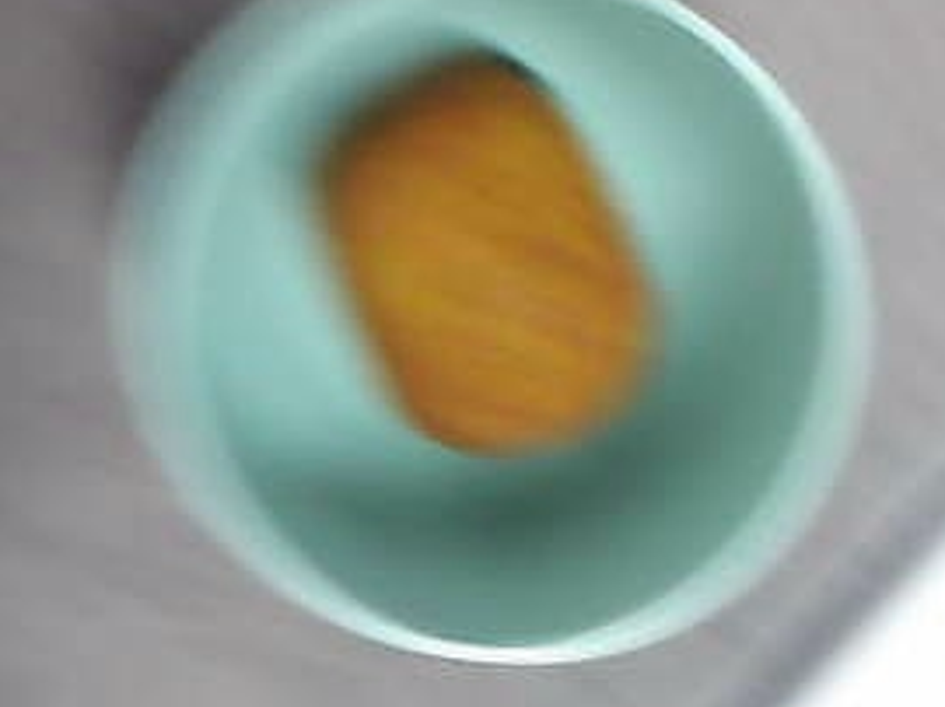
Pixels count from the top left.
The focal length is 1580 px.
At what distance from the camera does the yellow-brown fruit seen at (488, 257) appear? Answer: Maybe 28.2 centimetres.
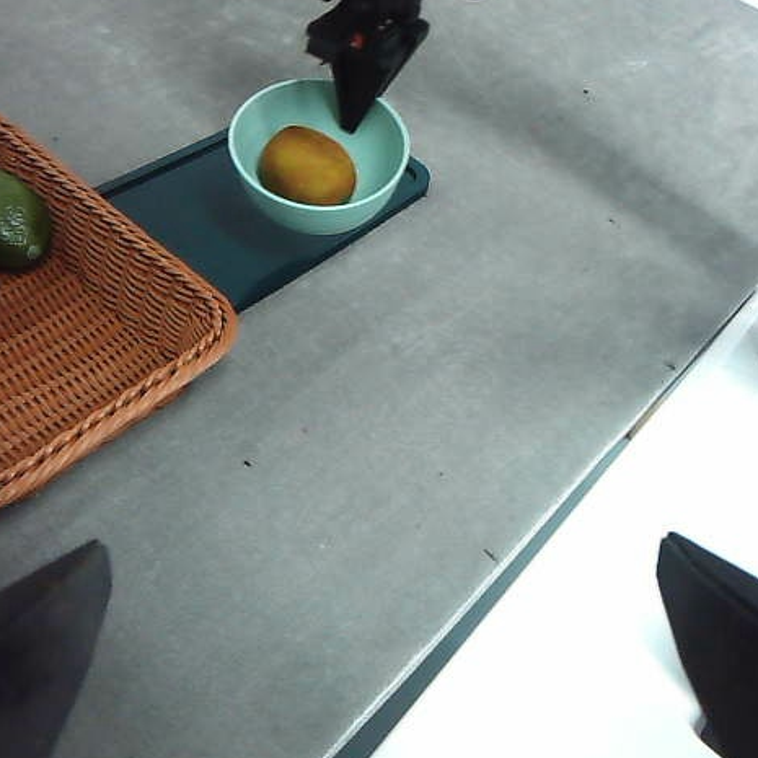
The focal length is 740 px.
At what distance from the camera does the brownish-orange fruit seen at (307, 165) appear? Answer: Maybe 54.8 centimetres.
